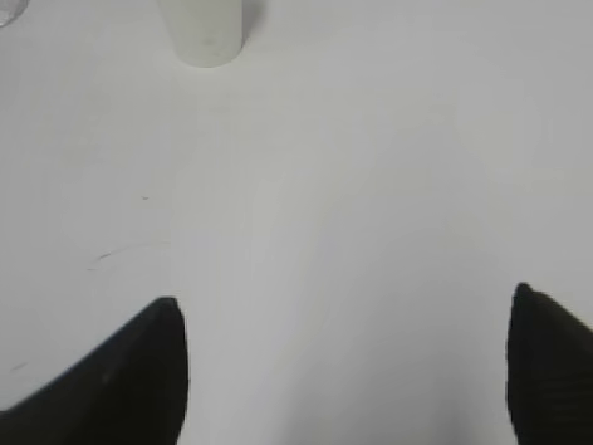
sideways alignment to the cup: Left 94 mm
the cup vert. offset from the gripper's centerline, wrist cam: Up 13 mm
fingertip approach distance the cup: 347 mm
